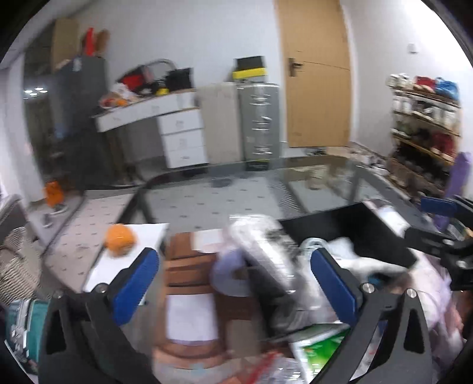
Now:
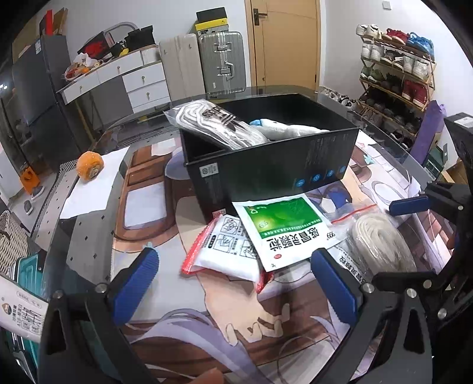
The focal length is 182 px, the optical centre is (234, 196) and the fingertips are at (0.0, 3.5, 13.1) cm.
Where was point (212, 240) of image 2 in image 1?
[272, 382]
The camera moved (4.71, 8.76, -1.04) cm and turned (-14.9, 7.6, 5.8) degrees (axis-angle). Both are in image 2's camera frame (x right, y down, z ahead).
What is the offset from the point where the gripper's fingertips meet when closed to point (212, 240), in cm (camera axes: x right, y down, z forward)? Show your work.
Match in image 1: (272, 382)
Lens distortion: too large to triangulate
Depth ≈ 13.6 cm
Right of the camera = (x - centre x) · depth / focal length = (212 - 234) · 13.6 / 182 = -1.6 cm
Down from the camera = (y - centre y) · depth / focal length = (240 - 196) · 13.6 / 182 = 3.3 cm
From the fingertips = (right, down, depth) - fingertips = (-1.6, 3.3, 13.6) - (0.0, 3.5, 13.1) = (-1.6, -0.2, 0.5) cm
Would closing now pinch that exact spot? maybe
